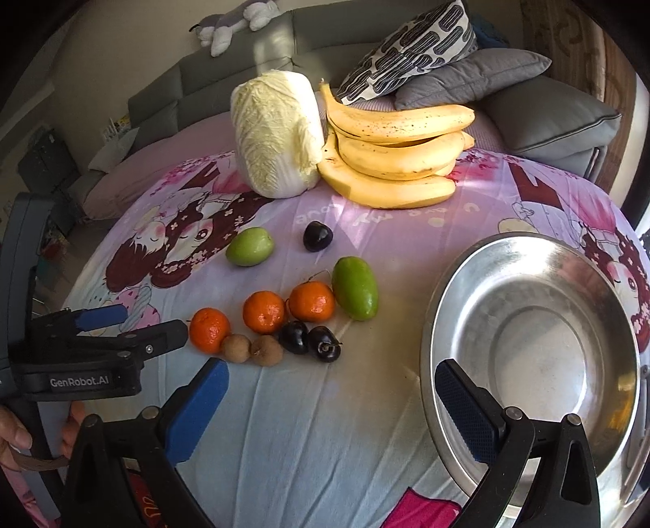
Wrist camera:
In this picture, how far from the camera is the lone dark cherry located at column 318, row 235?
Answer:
About 24.0 cm.
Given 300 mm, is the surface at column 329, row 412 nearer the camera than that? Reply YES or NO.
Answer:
YES.
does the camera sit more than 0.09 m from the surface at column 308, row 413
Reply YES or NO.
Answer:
YES.
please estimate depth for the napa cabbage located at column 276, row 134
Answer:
About 21.9 cm.
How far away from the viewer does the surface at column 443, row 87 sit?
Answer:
About 37.3 cm.
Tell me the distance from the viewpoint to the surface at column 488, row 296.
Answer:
About 18.4 cm.
